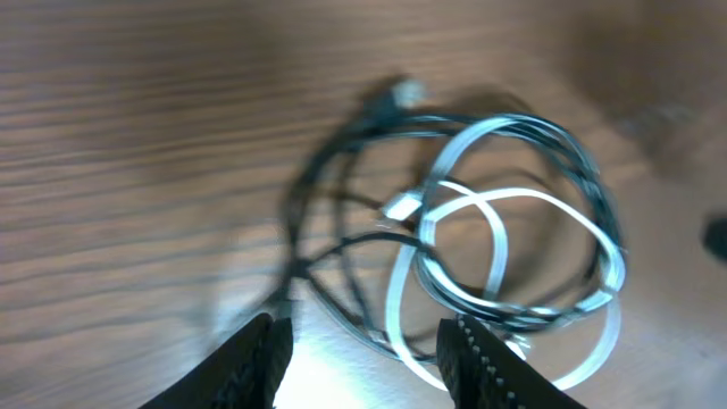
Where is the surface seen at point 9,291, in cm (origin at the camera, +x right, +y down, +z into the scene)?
(-15.2, 3.7, 15.6)

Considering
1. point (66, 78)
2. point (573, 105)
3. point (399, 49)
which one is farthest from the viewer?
point (573, 105)

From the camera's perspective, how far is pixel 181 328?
0.584 ft

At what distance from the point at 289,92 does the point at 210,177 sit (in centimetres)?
5.9

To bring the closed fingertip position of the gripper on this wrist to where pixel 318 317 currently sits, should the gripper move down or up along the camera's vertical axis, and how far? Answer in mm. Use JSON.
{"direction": "down", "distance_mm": 27}

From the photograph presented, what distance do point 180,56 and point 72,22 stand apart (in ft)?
0.145

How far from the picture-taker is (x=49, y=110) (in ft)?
0.522

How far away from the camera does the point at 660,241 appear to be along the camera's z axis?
0.289 metres

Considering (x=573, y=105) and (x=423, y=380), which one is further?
(x=573, y=105)

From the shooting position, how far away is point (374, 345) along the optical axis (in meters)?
0.211

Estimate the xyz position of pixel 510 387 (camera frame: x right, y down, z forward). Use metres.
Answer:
(0.024, 0.030, 0.060)

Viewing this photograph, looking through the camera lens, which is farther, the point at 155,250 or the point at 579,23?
the point at 579,23

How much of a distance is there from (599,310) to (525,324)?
0.078m

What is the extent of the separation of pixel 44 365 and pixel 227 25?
0.176 meters

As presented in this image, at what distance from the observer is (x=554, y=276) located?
10.00 inches

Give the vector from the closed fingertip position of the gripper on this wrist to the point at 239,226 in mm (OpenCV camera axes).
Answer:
(-63, -23, 91)

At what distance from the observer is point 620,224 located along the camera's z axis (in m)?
0.274

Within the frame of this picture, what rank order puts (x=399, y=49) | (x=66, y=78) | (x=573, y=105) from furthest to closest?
(x=573, y=105)
(x=399, y=49)
(x=66, y=78)

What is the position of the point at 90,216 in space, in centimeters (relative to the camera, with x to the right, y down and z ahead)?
(-12.4, 0.5, 16.5)

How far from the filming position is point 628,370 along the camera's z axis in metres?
0.281

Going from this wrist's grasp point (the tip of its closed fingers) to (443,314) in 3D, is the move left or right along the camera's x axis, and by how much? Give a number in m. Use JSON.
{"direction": "right", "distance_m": 0.048}

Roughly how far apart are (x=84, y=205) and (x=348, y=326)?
14.1 centimetres

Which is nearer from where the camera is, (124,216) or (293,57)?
(124,216)

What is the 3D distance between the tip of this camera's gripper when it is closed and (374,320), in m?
0.120

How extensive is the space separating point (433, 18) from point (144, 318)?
0.224 metres

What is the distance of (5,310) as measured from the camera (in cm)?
15.5

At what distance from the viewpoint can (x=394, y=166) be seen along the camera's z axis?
21.3 centimetres
